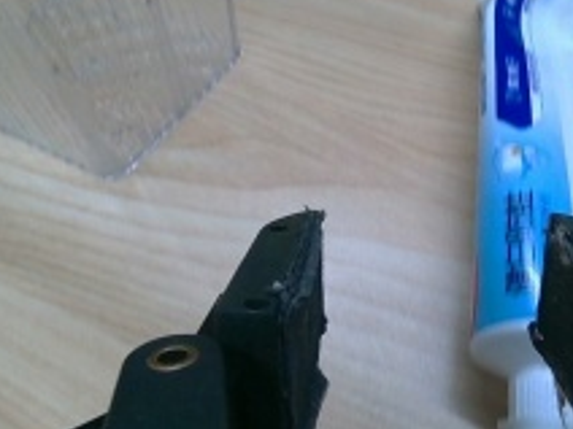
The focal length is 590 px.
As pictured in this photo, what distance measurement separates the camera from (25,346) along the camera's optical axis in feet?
0.61

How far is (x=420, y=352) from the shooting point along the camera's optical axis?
0.17m

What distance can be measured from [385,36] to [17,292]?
0.554ft

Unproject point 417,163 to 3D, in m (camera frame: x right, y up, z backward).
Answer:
(0.048, 0.019, -0.210)

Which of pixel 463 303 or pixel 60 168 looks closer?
pixel 463 303

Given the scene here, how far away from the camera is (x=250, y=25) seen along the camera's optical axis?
0.26 metres

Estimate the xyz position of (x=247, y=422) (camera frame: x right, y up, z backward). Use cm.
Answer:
(-0.5, -2.7, -7.7)

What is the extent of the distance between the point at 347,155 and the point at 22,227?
0.11 metres

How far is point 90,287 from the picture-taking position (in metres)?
0.20

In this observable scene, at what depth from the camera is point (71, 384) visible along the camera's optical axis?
0.18 metres

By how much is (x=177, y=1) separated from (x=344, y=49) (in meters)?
0.07

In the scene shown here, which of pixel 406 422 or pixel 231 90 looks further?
pixel 231 90

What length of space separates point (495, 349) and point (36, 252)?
0.486 feet

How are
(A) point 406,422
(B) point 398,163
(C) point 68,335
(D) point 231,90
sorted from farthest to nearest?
(D) point 231,90 > (B) point 398,163 > (C) point 68,335 > (A) point 406,422

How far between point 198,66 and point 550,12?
12.9cm

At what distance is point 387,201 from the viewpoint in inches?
7.94

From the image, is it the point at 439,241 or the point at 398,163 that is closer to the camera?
the point at 439,241

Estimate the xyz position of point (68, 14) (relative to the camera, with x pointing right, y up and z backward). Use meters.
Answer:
(-0.056, 0.053, -0.169)

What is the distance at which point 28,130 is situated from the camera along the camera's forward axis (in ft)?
0.72

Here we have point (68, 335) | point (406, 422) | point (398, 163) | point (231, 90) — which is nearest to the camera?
point (406, 422)

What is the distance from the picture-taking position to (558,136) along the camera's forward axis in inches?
6.45

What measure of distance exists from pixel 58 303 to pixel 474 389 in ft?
0.42

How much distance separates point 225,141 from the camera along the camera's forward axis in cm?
22.4
